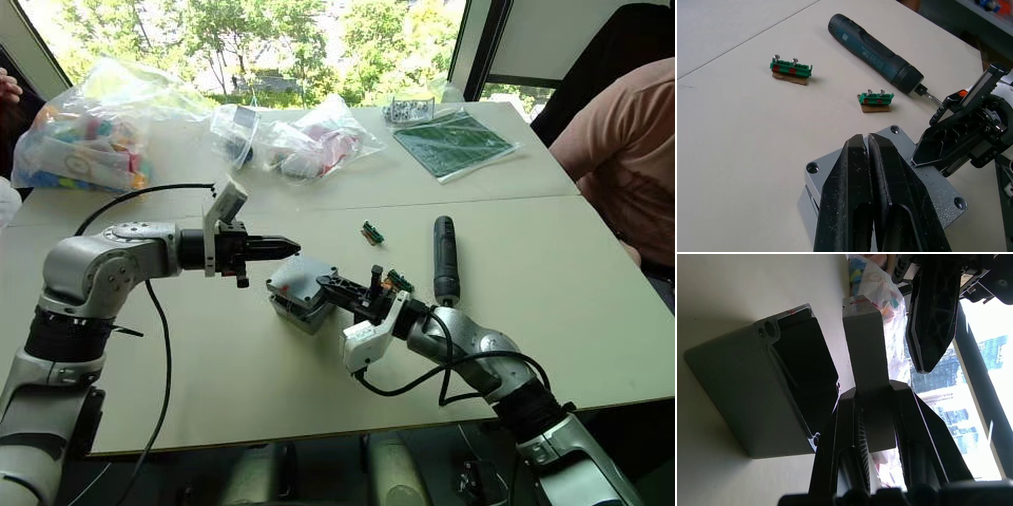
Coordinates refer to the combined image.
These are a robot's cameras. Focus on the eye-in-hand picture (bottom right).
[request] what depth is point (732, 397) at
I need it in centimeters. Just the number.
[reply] 10.3
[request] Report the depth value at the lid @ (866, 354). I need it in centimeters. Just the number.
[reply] 8.3
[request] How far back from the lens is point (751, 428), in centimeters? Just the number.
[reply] 11.1
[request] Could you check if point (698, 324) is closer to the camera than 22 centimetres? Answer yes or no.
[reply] Yes
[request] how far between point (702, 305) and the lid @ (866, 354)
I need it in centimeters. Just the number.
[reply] 9.7
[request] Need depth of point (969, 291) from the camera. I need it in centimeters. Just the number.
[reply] 18.3
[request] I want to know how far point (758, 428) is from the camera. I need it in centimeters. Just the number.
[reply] 11.0
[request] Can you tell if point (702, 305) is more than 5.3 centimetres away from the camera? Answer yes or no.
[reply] Yes
